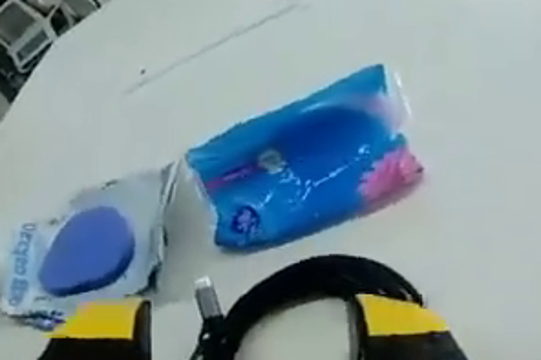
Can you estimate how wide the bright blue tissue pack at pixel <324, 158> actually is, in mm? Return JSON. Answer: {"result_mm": 73}
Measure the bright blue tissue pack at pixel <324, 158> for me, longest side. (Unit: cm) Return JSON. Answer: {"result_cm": 12.3}
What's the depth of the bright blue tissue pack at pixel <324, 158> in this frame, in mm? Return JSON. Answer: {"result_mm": 220}
